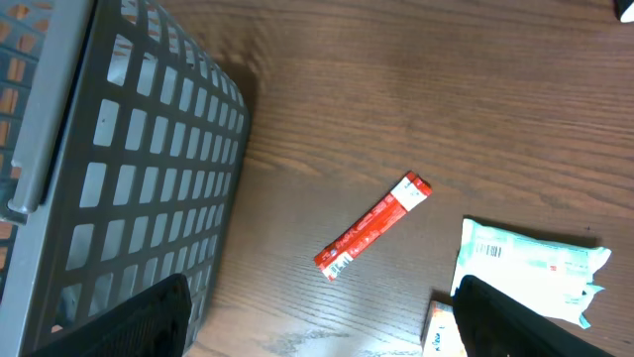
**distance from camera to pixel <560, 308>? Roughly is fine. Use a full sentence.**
The camera sees pixel <560, 308> at a depth of 12 in.

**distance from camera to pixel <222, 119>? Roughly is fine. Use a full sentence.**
The camera sees pixel <222, 119> at a depth of 13 in.

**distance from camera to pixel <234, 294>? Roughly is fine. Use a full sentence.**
The camera sees pixel <234, 294> at a depth of 16 in.

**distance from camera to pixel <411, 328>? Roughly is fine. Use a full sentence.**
The camera sees pixel <411, 328> at a depth of 14 in.

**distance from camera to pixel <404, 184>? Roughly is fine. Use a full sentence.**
The camera sees pixel <404, 184> at a depth of 14 in.

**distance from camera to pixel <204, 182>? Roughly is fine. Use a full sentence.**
The camera sees pixel <204, 182> at a depth of 12 in.

